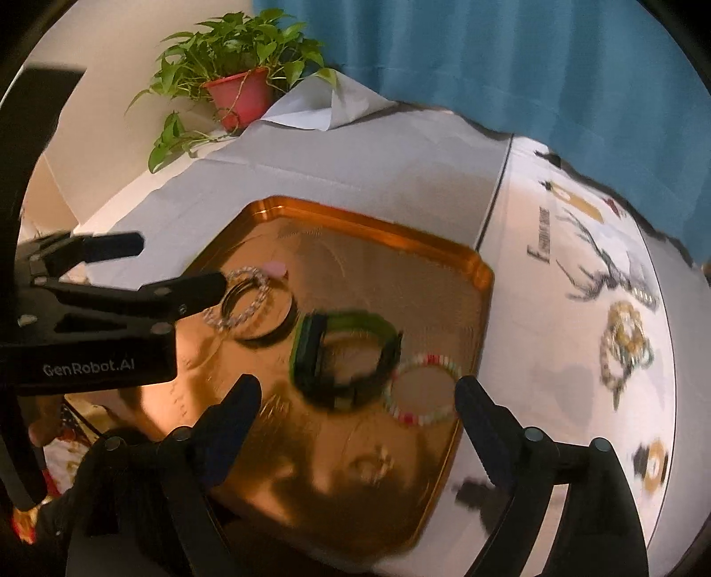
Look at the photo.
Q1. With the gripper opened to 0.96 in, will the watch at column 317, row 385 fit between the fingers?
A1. No

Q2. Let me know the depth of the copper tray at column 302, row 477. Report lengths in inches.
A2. Approx. 5.4 in

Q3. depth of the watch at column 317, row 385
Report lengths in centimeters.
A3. Approx. 14.6 cm

